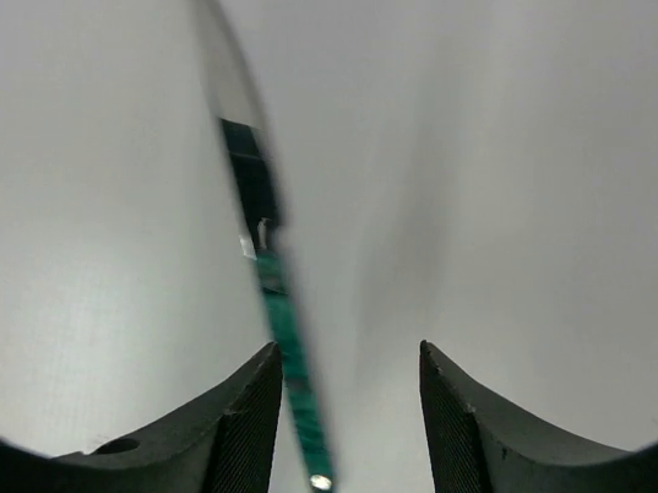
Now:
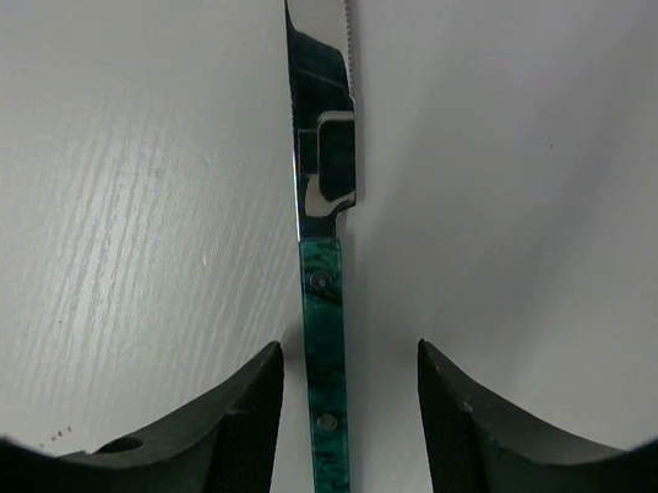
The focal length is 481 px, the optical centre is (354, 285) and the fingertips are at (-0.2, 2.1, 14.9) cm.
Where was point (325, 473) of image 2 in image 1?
[303, 427]
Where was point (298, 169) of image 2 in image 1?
[244, 207]
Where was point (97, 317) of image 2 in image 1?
[91, 337]
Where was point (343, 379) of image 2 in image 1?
[301, 347]
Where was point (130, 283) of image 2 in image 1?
[117, 308]
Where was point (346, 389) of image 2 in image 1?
[306, 358]
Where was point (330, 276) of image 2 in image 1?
[277, 278]
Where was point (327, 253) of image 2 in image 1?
[270, 260]
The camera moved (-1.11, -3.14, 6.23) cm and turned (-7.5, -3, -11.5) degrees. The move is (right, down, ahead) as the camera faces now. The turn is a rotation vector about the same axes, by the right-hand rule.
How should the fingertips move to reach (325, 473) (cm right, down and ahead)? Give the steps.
In image 1: (303, 427)
Lens distortion: small
Without the rotation = (303, 427) rotated by (7.5, 3, 11.5) degrees = (309, 351)
Parallax in y = 351 - 473 = -122 px
Pixels from centre = 351 - 285 = 66 px
Depth = (focal length * move down - pixels from centre * move ahead) / parallax = (481 * (-3.14) - 66 * 6.23) / (-122) = (-1510.34 - 411.18) / (-122) = -1921.52 / (-122) = 15.8 cm
Right of the camera = (x - centre x) * depth / focal length = (325 - 354) * 15.8 / 481 = -1.0 cm
Down from the camera = (y - centre y) * depth / focal length = (473 - 285) * 15.8 / 481 = 6.2 cm
Offset = (right, down, depth) - fingertips = (-1.0, 6.2, 15.8) - (-0.2, 2.1, 14.9) = (-0.8, 4.1, 0.9) cm
Between the fingers? no
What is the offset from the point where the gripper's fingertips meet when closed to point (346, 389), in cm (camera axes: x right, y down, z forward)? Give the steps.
In image 1: (306, 358)
Lens distortion: small
Without the rotation = (306, 358) rotated by (7.5, 3, 11.5) degrees = (324, 286)
Parallax in y = 286 - 389 = -103 px
Pixels from centre = 286 - 285 = 1 px
Depth = (focal length * move down - pixels from centre * move ahead) / parallax = (481 * (-3.14) - 1 * 6.23) / (-103) = (-1510.34 - 6.23) / (-103) = -1516.57 / (-103) = 14.7 cm
Right of the camera = (x - centre x) * depth / focal length = (346 - 354) * 14.7 / 481 = -0.2 cm
Down from the camera = (y - centre y) * depth / focal length = (389 - 285) * 14.7 / 481 = 3.2 cm
Offset = (right, down, depth) - fingertips = (-0.2, 3.2, 14.7) - (-0.2, 2.1, 14.9) = (0.0, 1.1, -0.2) cm
Between the fingers? yes
